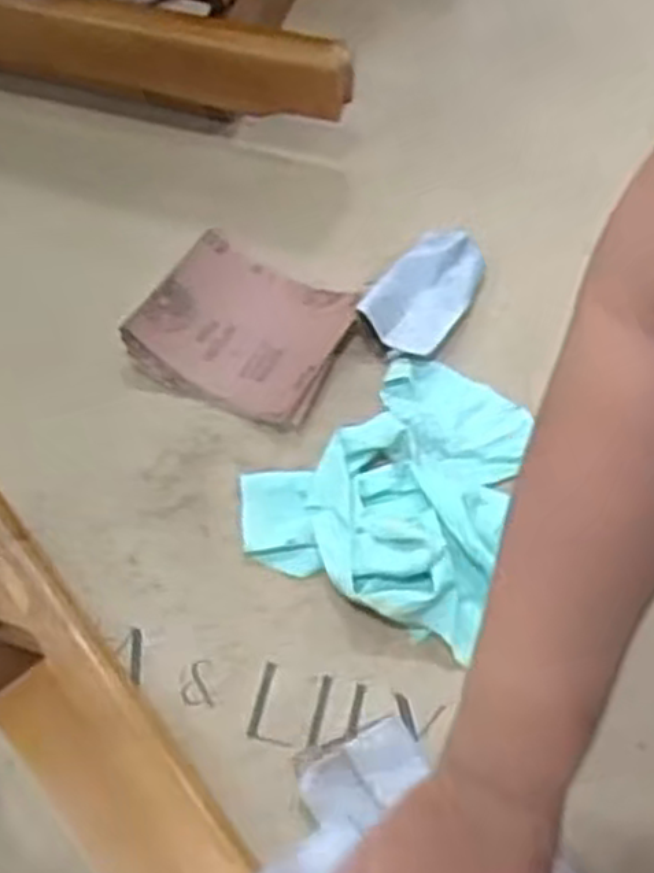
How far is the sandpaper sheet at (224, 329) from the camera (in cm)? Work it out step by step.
Endpoints: (134, 309), (319, 391)
Real span: about 14.1 cm
Span in the image = sqrt((319 - 134)^2 + (391 - 309)^2) = 202 px
Focal length: about 1030 px
Depth = focal length * real span / span in the image = 1030 * 14.1 / 202 = 71.9 cm
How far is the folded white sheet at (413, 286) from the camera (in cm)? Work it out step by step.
Endpoints: (478, 244), (379, 343)
Real span: about 9.8 cm
Span in the image = sqrt((478 - 379)^2 + (343 - 244)^2) = 140 px
Depth = focal length * real span / span in the image = 1030 * 9.8 / 140 = 72.1 cm
